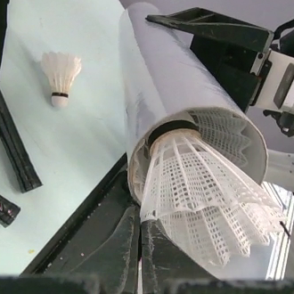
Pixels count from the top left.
Seen from the camera, the shuttlecock seen at (213,204) lies at a depth of 14.0 cm.
Of the spot at (129,195) and the spot at (110,32), the shallower in depth is the spot at (129,195).
The spot at (26,115) lies at roughly 53.4 cm from the camera.
The estimated depth of the spot at (120,214) from the camera is 60.7 cm.
The spot at (151,95) is at a depth of 18.9 cm.
The direct distance between the shuttlecock seen at (213,204) and the spot at (234,185) works out to 1.3 cm.
Measured from the camera, the spot at (99,256) is 8.8 cm away.
From the lens, the spot at (234,185) is about 14.5 cm away.
